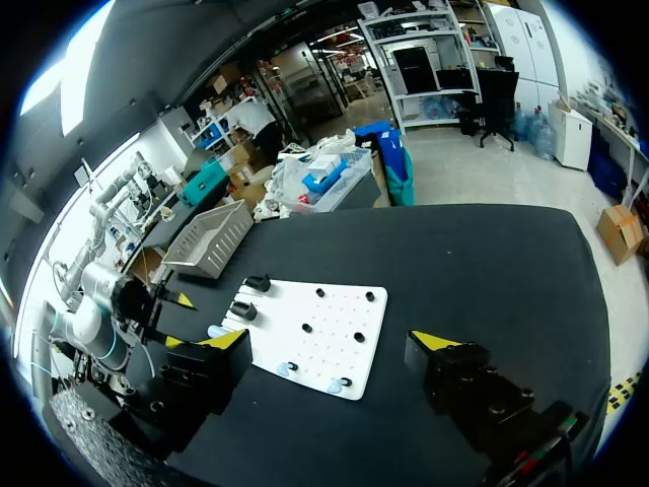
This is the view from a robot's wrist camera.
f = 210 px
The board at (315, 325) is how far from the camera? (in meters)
Around 0.299 meters
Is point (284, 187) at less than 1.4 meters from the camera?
Yes
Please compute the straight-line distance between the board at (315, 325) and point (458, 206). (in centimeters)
Around 33.1 centimeters
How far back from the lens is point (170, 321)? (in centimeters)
Around 47.7 centimeters
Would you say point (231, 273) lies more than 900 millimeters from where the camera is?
No
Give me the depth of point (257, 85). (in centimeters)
Around 239.4 centimeters
